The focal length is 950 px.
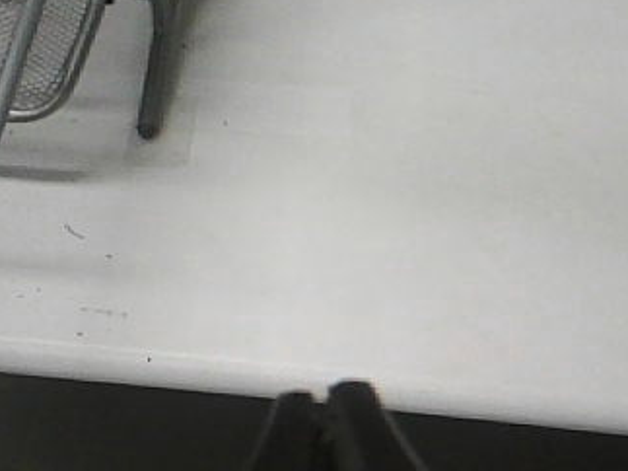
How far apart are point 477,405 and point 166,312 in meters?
0.135

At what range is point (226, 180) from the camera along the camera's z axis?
0.442 metres

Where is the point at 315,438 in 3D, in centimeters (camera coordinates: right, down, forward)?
(0.0, 2.1, 9.8)

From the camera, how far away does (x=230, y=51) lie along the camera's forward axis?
0.479 metres

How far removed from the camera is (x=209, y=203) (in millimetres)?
436

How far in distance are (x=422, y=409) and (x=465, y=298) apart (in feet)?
0.170

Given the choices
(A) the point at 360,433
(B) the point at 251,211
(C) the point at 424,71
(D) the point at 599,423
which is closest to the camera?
(A) the point at 360,433

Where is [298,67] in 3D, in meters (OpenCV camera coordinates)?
(-0.008, -0.084, 0.474)

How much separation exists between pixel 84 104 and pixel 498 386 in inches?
9.26

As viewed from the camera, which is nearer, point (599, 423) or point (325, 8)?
point (599, 423)

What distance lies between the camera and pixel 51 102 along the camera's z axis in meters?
0.404

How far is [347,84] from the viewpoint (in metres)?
0.468

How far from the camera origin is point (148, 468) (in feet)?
3.052

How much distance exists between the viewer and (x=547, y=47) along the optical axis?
0.478 metres

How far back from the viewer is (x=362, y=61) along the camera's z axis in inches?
18.72

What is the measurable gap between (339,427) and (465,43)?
1.323 feet

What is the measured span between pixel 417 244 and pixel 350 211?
0.111 feet

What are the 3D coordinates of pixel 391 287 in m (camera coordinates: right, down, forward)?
(0.034, 0.022, 0.415)

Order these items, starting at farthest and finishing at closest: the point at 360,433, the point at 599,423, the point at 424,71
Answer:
1. the point at 424,71
2. the point at 599,423
3. the point at 360,433

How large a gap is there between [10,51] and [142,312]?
133mm

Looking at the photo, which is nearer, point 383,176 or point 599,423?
point 599,423

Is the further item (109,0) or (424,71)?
(424,71)

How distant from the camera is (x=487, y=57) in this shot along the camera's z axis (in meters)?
0.475
